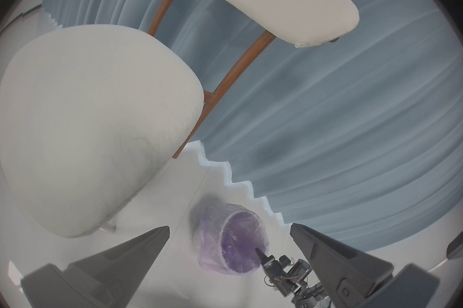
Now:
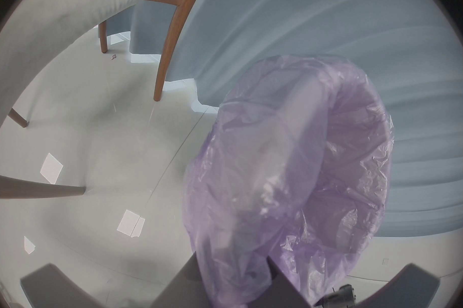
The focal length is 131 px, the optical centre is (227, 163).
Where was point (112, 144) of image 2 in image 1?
[140, 192]
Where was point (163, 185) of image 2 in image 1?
[183, 226]
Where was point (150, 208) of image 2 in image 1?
[173, 247]
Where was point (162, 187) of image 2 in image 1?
[182, 229]
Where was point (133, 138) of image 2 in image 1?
[157, 188]
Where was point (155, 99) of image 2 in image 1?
[173, 157]
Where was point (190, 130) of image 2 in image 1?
[200, 182]
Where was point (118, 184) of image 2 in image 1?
[145, 226]
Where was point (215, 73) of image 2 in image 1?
[219, 138]
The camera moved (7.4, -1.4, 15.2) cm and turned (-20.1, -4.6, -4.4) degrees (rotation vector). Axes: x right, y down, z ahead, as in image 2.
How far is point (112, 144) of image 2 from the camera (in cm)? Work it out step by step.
Match in image 1: (140, 192)
Lens distortion: too large to triangulate
Estimated depth ≈ 36.1 cm
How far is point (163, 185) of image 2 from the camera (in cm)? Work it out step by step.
Match in image 1: (183, 226)
Lens distortion: too large to triangulate
Estimated depth ≈ 46.1 cm
